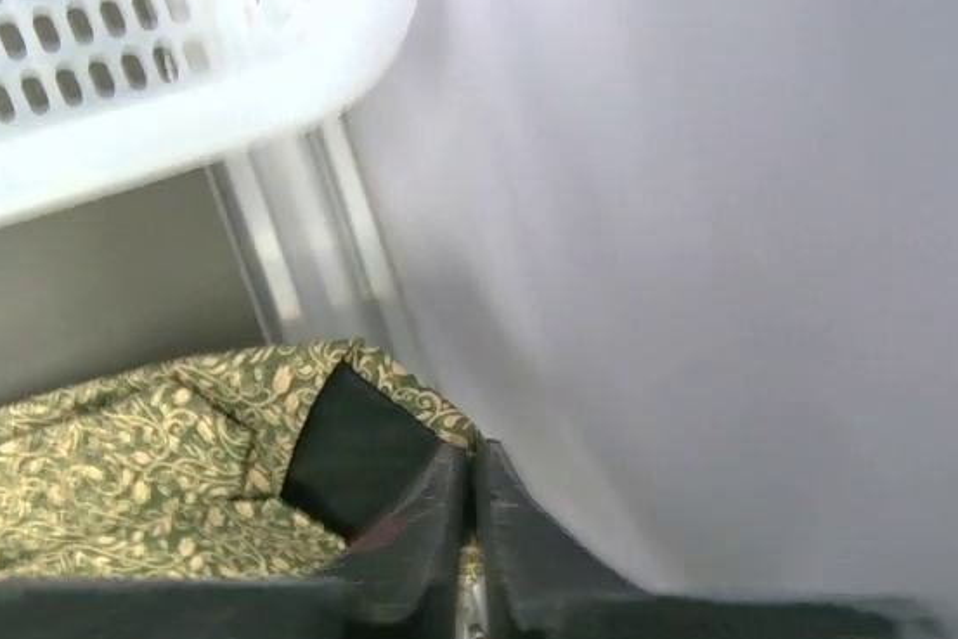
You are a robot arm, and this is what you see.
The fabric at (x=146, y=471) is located 13.3 cm from the end effector's fingertips.
